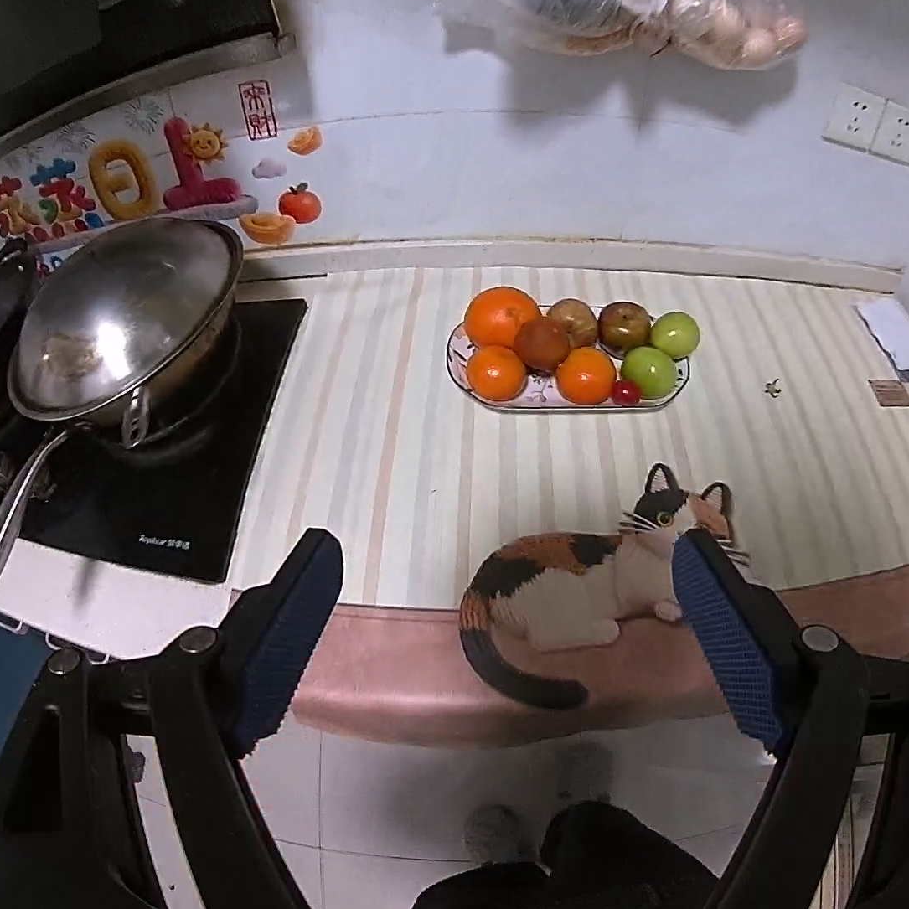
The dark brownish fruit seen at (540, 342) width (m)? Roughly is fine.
Approximately 0.05 m.
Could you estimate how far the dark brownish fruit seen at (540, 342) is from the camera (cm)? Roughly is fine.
51 cm or so.
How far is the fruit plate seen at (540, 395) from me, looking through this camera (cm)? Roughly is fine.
55 cm, roughly.
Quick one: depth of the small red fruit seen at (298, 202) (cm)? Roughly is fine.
Roughly 62 cm.
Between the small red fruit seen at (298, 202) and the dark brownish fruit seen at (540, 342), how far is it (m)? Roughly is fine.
About 0.39 m, straight-line.
